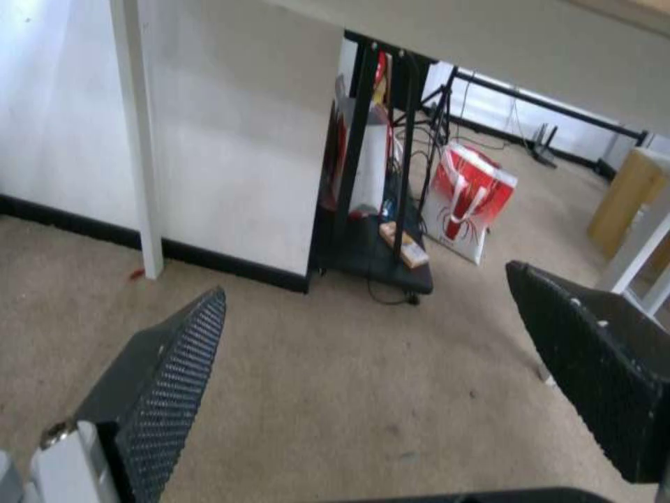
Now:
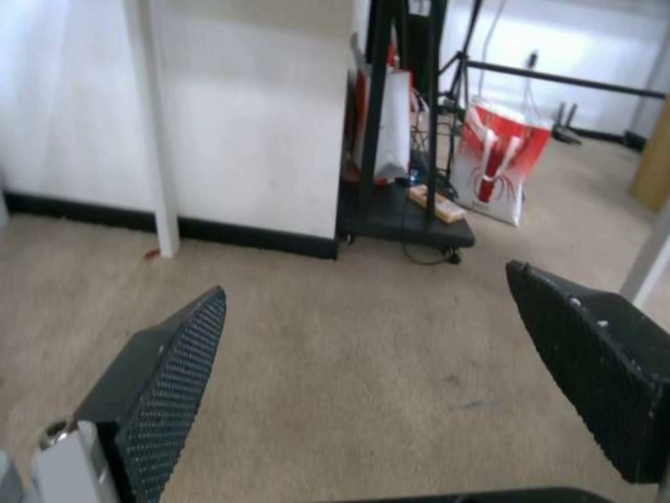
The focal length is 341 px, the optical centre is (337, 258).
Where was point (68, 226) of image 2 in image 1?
[56, 233]
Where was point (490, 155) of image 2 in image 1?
[459, 199]
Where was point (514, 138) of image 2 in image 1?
[482, 188]
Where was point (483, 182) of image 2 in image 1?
[450, 222]
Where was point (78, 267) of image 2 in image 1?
[67, 283]
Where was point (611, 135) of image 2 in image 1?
[585, 159]
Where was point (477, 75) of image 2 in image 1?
[464, 85]
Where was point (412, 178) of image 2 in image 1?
[384, 213]
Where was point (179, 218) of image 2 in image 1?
[163, 239]
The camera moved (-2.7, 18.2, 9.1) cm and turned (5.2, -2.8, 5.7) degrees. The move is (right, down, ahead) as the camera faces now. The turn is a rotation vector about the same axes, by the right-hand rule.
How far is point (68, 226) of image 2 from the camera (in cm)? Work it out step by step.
Match in image 1: (56, 233)
Lens distortion: small
Corrected for the turn = (56, 233) rotated by (-5.2, 2.8, -5.7) degrees = (83, 290)
Shift in y = 290 - 226 = 64 px
Pixels from centre = 290 - 258 = 32 px
Depth = (focal length · move down - pixels from centre · move ahead) / shift = (341 · 18.2 - 32 · 9.1) / 64 = (6206.2 - 291.2) / 64 = 5915 / 64 = 92.4 cm
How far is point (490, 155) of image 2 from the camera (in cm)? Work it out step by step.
Match in image 1: (459, 199)
Lens distortion: small, but non-square pixels can throw off triangulation
Estimated depth ≈ 125.5 cm
